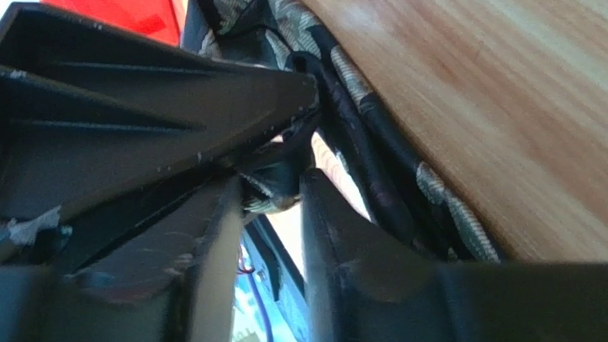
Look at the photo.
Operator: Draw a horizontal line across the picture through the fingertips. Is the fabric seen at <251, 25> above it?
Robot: yes
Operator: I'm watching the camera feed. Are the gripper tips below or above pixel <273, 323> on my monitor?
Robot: above
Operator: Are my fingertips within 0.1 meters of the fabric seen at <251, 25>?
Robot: yes
